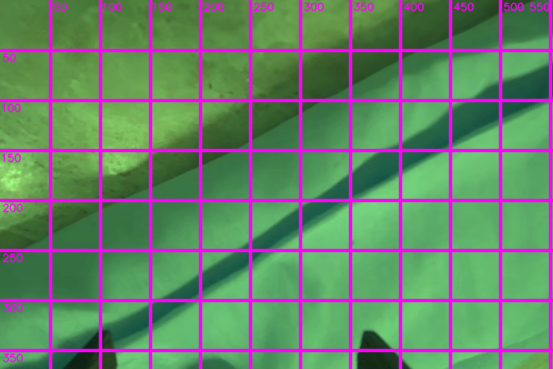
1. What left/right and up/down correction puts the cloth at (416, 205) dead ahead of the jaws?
0.069 m right / 0.012 m up
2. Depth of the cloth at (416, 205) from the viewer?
roughly 0.129 m
